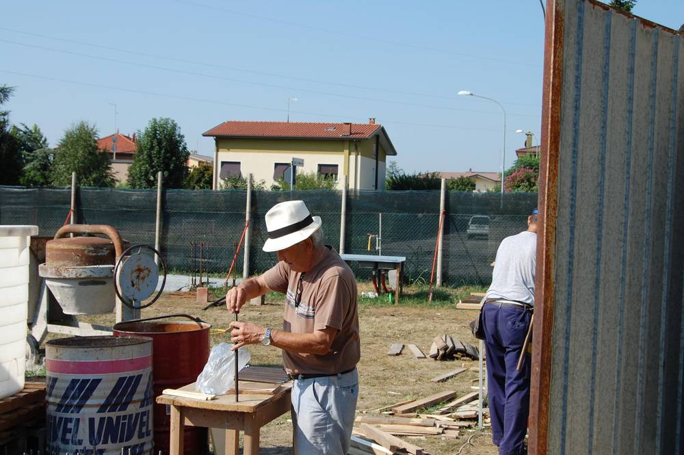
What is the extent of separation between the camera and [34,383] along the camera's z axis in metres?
5.06

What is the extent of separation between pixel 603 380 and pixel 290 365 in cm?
166

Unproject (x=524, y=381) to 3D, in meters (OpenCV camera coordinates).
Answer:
(1.34, 1.13, 5.30)

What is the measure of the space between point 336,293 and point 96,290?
5.16 metres

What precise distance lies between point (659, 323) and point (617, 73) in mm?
1136

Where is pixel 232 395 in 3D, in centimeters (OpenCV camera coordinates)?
(-60, 92, 395)

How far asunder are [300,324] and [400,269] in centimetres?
1046

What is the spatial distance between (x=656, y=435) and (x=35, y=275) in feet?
25.5

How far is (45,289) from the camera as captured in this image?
869cm

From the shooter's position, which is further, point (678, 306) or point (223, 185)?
point (223, 185)

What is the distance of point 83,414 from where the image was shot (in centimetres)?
428

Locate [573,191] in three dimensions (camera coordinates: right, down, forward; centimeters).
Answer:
(89, -14, 276)

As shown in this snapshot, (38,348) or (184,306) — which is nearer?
(38,348)

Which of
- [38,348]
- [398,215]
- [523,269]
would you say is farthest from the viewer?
[398,215]

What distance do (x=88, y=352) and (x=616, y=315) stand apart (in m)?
2.97

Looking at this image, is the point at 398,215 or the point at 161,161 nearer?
the point at 398,215

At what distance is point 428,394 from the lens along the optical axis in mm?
7746

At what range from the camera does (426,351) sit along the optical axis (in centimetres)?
1019

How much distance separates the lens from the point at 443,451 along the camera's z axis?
5.83 metres

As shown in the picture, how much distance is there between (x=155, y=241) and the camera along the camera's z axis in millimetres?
17109

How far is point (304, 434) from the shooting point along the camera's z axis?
149 inches

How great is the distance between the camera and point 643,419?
316cm

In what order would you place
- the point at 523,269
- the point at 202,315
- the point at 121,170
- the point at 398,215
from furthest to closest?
1. the point at 121,170
2. the point at 398,215
3. the point at 202,315
4. the point at 523,269
